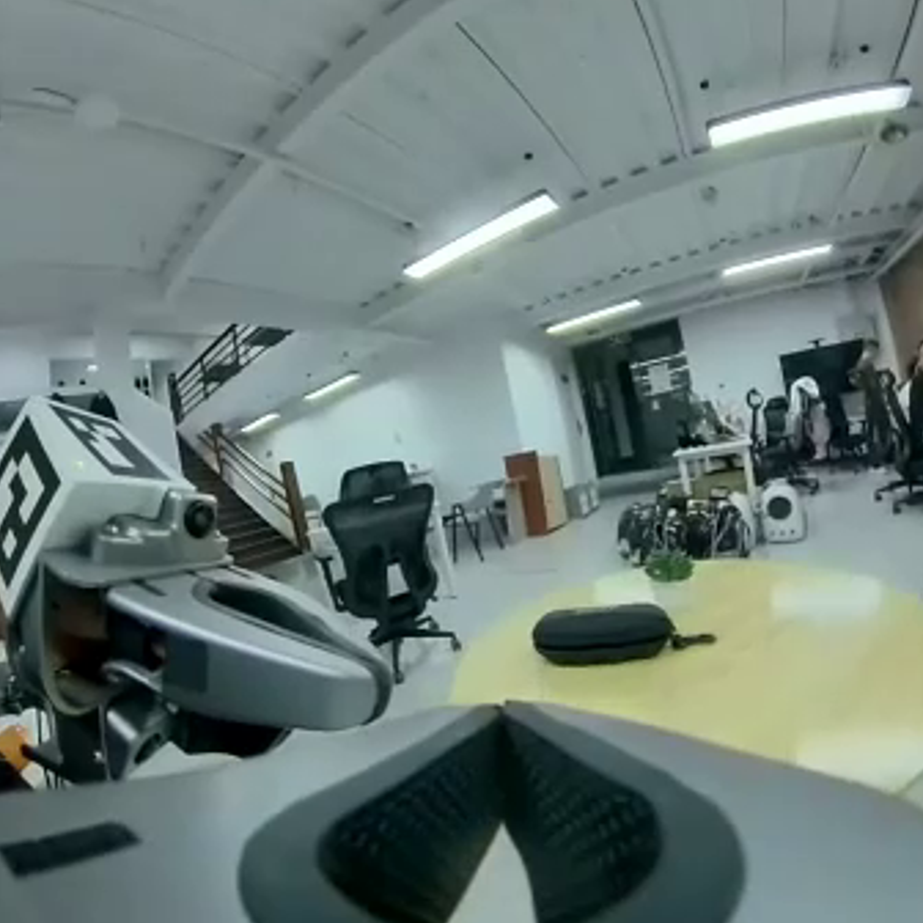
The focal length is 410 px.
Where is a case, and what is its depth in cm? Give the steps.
Position in the image: (608, 630)
Endpoints: (533, 640), (676, 629)
Apparent size = sqrt((676 - 533)^2 + (640 - 629)^2) = 143 px
True size ≈ 16.3 cm
Distance from the camera = focal length * true size / apparent size = 410 * 16.3 / 143 = 46.7 cm
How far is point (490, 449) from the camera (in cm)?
471.1
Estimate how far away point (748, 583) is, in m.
0.574
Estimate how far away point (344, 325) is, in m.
3.810
